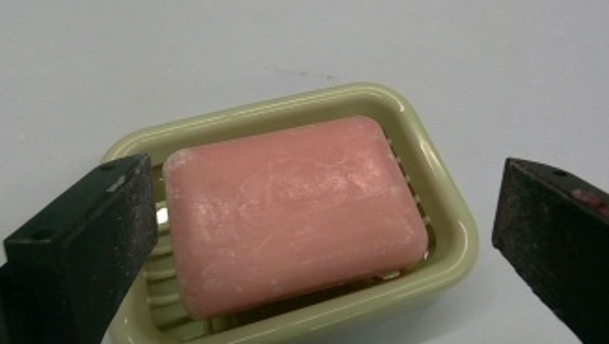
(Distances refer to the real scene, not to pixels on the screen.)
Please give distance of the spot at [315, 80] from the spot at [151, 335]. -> approx 13.7 cm
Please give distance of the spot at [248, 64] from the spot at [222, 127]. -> approx 6.7 cm
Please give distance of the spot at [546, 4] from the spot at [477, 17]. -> approx 4.9 cm
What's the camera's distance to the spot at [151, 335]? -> Maybe 11.9 cm.
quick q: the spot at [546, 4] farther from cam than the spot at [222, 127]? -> yes
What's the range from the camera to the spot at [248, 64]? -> It's 20.5 cm away.
